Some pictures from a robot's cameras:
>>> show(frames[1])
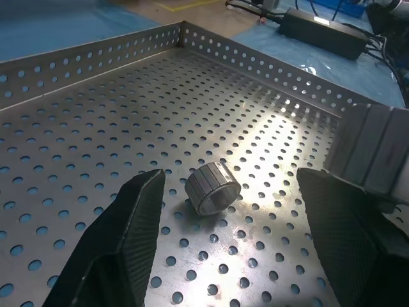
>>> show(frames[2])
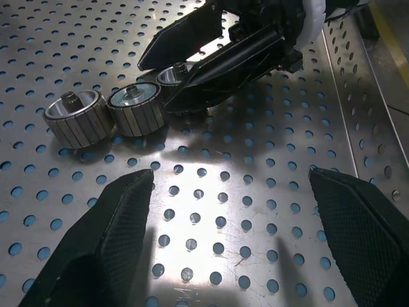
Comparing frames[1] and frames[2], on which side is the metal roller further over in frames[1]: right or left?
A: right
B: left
A
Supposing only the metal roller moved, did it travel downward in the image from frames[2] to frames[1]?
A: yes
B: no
A
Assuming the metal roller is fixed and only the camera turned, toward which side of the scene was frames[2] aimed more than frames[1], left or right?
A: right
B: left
A
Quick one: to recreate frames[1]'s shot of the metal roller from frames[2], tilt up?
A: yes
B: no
A
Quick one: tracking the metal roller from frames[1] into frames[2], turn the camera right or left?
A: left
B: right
A
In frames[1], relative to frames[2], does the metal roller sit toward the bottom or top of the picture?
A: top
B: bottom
B
